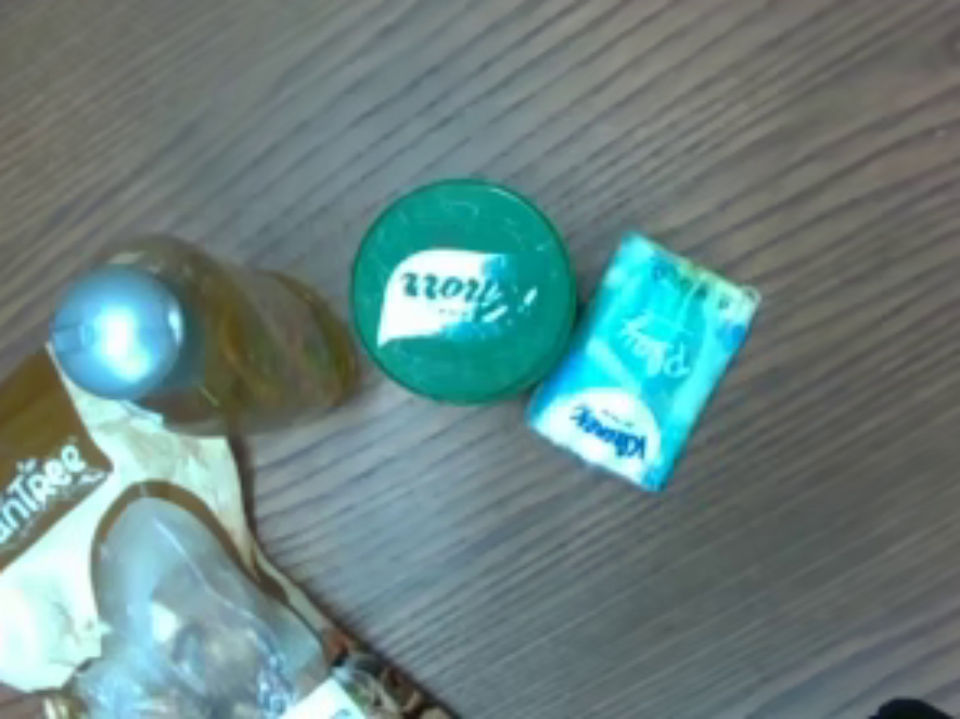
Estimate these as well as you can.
Suppose the green-lidded jar and the teal wipes packet near <616, 405> swapped positions. From the camera's view, which side of the green-lidded jar would the teal wipes packet near <616, 405> sit on, left or right?
=> left
If you pan a magnifier downward starting at the photo's top edge, which of the teal wipes packet near <616, 405> or the green-lidded jar does it pass over first?
=> the green-lidded jar
A point further along the ray from the green-lidded jar past the teal wipes packet near <616, 405> lies on which side of the teal wipes packet near <616, 405>, right or left?
=> right
